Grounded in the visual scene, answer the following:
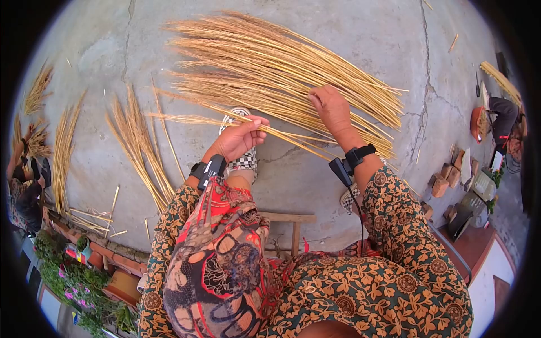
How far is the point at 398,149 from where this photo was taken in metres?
0.546

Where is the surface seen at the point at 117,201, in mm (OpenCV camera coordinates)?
(-657, 113, 525)

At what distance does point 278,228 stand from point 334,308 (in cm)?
55.2

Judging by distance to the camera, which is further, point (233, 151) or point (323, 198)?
point (323, 198)

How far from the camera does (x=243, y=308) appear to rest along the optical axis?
0.122 meters

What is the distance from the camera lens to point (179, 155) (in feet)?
1.559

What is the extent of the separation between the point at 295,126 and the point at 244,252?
1.257 ft

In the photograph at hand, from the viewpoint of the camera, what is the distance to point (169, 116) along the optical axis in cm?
31.7

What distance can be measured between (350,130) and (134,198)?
75.8cm

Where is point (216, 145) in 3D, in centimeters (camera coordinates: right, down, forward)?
(-11.5, -6.5, 35.4)

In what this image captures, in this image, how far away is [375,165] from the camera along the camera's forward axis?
29.4cm

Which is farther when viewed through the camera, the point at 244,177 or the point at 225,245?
the point at 244,177

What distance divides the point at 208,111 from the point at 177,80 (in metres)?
0.126

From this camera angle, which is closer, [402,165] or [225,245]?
[225,245]

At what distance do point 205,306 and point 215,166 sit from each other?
23.3cm

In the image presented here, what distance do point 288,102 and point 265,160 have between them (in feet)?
0.596

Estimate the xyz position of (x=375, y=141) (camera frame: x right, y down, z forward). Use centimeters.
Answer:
(36.0, -11.7, 50.4)

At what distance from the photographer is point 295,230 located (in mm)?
604

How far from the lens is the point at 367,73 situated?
0.397 meters

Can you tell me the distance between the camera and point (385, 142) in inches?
20.11

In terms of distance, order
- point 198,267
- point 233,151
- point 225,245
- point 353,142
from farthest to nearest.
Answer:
point 233,151 → point 353,142 → point 225,245 → point 198,267

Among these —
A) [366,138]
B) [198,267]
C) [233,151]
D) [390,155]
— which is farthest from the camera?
[390,155]

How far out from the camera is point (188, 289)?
11.6 centimetres
